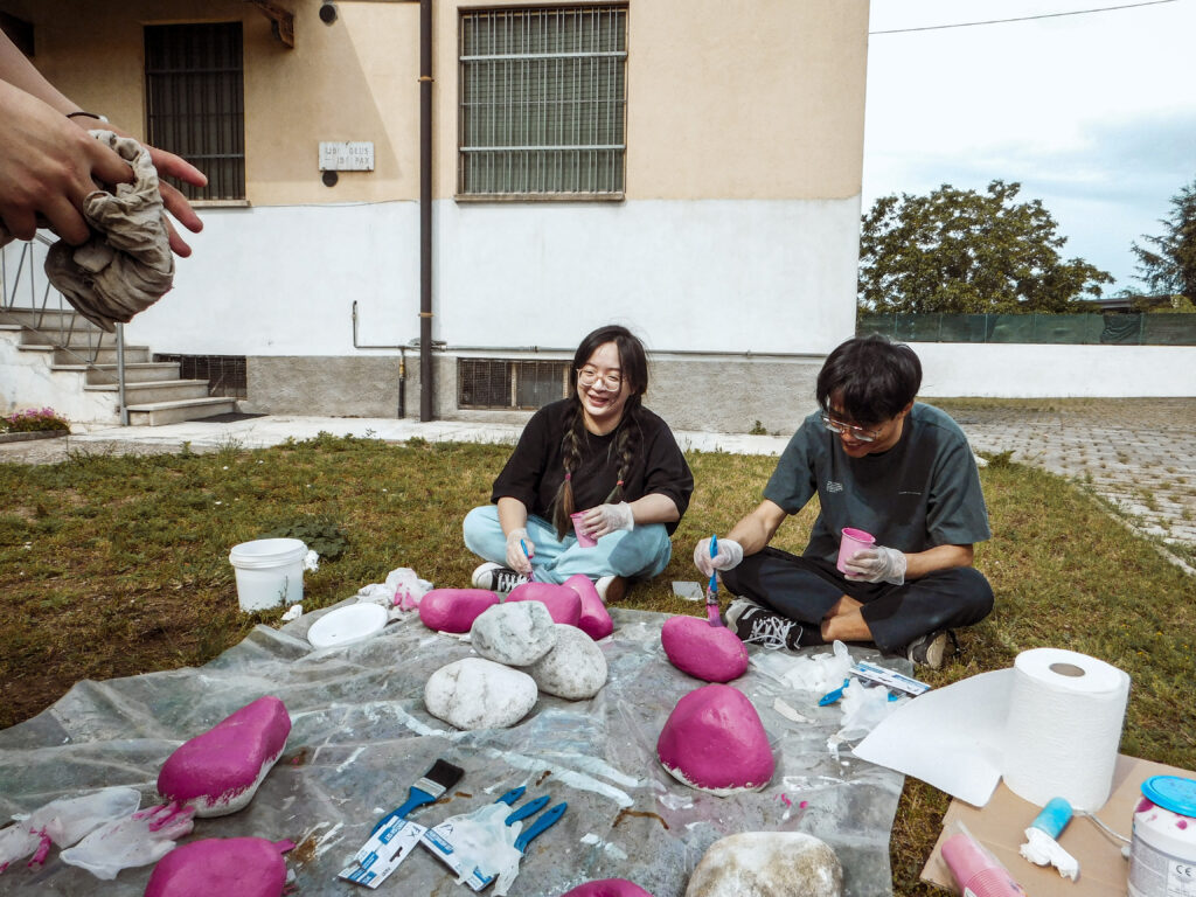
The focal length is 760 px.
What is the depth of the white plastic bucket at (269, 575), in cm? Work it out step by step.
Opposite edges: (229, 552), (309, 552)
Real size ~ 32.3 cm
Size in pixels = 309 - 229 = 80 px
Distance = focal length * real size / size in pixels = 760 * 32.3 / 80 = 306.8 cm
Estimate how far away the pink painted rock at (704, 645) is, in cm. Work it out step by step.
Opposite edges: (660, 634), (749, 664)
Real size ~ 30.1 cm
Size in pixels = sqrt((749 - 660)**2 + (664 - 634)**2) = 94 px
Distance = focal length * real size / size in pixels = 760 * 30.1 / 94 = 243.4 cm
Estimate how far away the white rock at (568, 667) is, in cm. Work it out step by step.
Opposite edges: (547, 652), (603, 686)
Real size ~ 20.0 cm
Size in pixels = sqrt((603 - 547)**2 + (686 - 652)**2) = 66 px
Distance = focal length * real size / size in pixels = 760 * 20.0 / 66 = 230.3 cm
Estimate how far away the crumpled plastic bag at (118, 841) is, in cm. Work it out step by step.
Opposite edges: (67, 864), (193, 813)
Real size ~ 28.7 cm
Size in pixels = sqrt((193 - 67)**2 + (864 - 813)**2) = 136 px
Distance = focal length * real size / size in pixels = 760 * 28.7 / 136 = 160.4 cm
